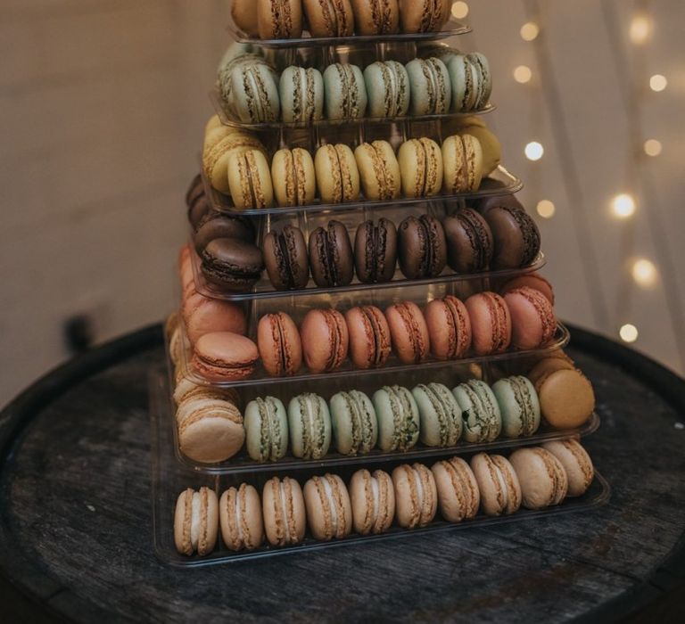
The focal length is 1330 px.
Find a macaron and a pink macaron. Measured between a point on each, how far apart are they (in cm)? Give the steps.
Macaron: pixel (225, 357), depth ≈ 89.6 cm
Pink macaron: pixel (530, 318), depth ≈ 92.1 cm
Offset in the image plane ≈ 21.0 cm
Depth offset = 92.1 - 89.6 = 2.5 cm
Total distance = sqrt(offset in the image plane^2 + depth offset^2) = sqrt(21.0^2 + 2.5^2) = 21.1 cm
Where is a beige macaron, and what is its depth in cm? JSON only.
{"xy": [196, 521], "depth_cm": 89.2}
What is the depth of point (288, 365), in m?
0.900
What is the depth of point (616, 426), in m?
1.046
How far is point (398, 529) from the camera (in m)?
0.918
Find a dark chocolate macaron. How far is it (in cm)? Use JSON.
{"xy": [331, 256], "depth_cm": 88.7}
